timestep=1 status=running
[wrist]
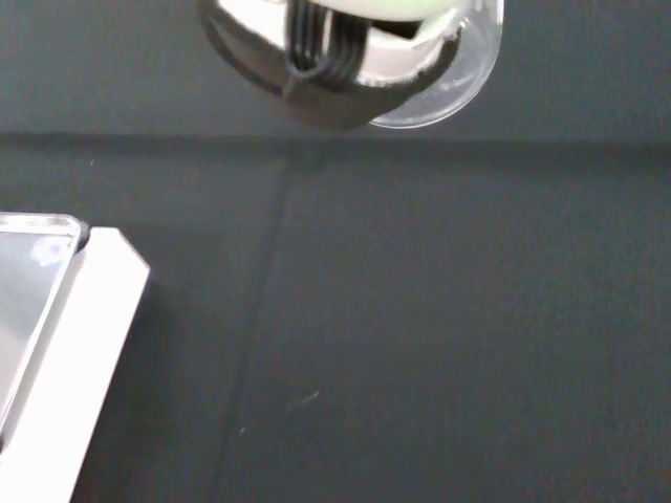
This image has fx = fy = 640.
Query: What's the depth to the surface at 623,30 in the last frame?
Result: ~48.7 centimetres.
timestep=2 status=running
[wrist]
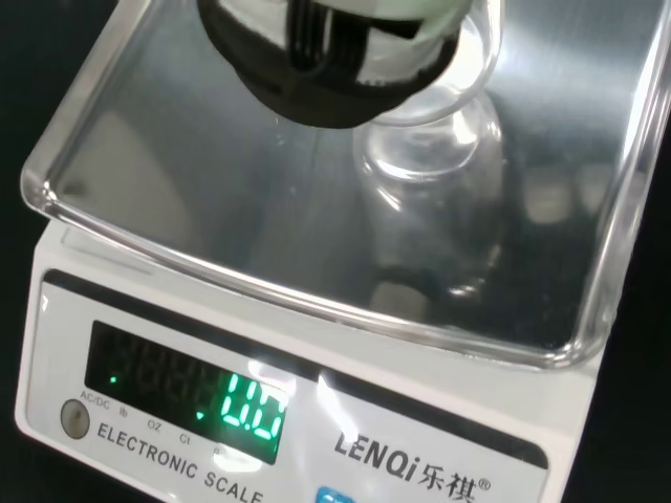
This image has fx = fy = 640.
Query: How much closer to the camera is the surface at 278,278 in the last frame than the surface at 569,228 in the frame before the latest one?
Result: 22.3 centimetres.
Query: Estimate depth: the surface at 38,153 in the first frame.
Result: ~50.8 centimetres.
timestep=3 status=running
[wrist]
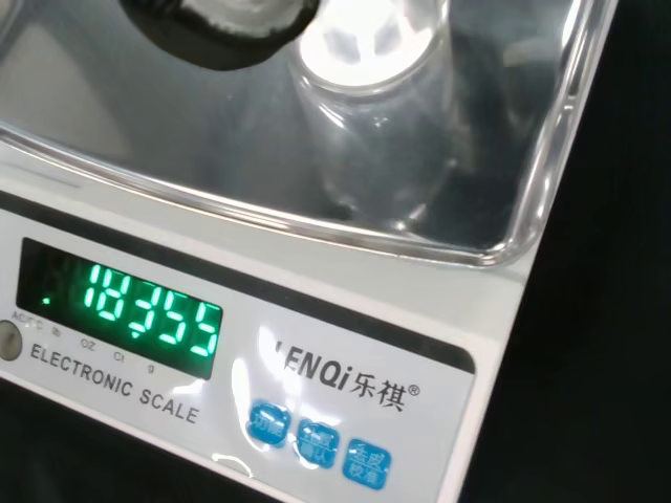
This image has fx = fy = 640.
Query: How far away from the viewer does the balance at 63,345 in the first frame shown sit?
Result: ~34.8 centimetres.
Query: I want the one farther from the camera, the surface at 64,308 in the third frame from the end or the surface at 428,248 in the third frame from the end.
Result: The surface at 428,248 in the third frame from the end.
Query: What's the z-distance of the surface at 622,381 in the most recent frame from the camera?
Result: ~21.4 centimetres.
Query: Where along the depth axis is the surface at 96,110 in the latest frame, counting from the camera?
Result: ~19.5 centimetres.
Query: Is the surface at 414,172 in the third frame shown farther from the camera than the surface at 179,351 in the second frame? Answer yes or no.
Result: No.
